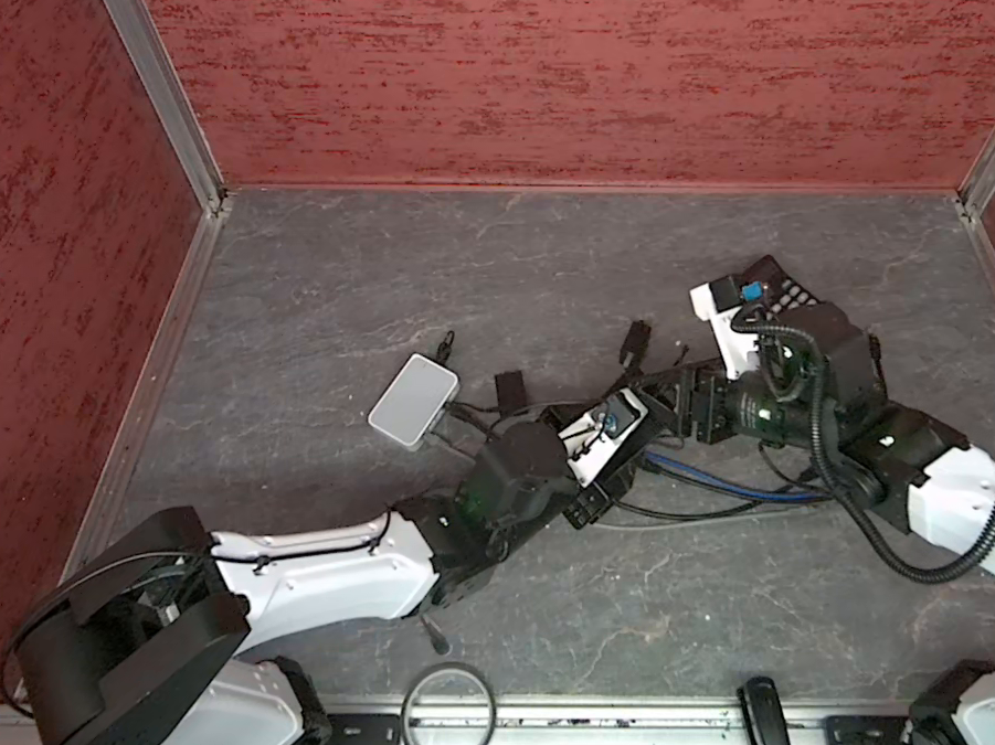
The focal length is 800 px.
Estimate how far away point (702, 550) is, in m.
0.89
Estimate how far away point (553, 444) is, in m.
0.66
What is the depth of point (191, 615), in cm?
43.8
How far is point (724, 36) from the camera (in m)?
1.06
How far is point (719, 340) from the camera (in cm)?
71.8
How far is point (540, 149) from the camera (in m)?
1.22
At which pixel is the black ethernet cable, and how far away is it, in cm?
(459, 407), 98.0 cm
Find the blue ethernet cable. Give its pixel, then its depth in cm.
(678, 467), 94.7 cm
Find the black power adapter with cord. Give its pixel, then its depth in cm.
(509, 386), 100.7 cm
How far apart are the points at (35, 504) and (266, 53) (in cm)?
61.3
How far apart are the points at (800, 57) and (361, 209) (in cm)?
67.2
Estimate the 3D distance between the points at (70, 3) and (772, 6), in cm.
84.5
